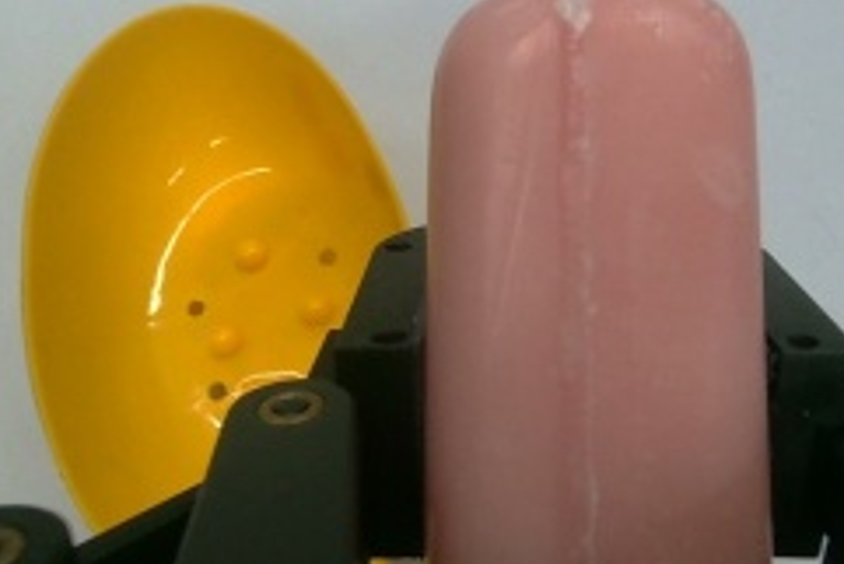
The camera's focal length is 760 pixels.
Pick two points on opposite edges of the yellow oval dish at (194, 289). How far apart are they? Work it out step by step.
True span ≈ 8.1 cm
Edge pixels: (31, 385), (328, 78)
Span in the image = √((328 - 31)² + (385 - 78)²) = 427 px
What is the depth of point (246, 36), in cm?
15.9
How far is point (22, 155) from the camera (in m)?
0.206
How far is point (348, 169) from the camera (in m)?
0.168
